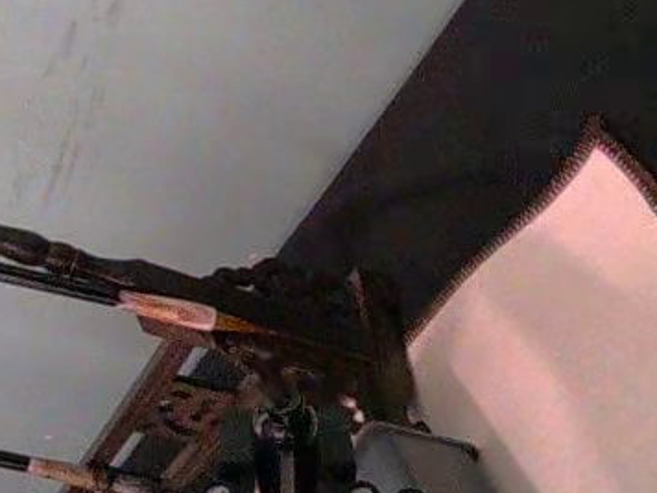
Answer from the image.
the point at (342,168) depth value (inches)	18.4
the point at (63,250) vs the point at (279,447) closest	point at (279,447)
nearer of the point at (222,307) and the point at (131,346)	point at (222,307)
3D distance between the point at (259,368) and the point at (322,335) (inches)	1.5
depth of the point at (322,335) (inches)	12.4
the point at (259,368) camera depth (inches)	11.4
